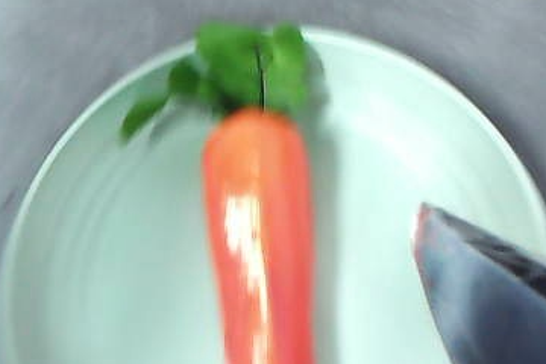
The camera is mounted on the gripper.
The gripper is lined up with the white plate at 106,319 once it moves 0.031 m to the left and 0.108 m down.
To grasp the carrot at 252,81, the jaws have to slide right.
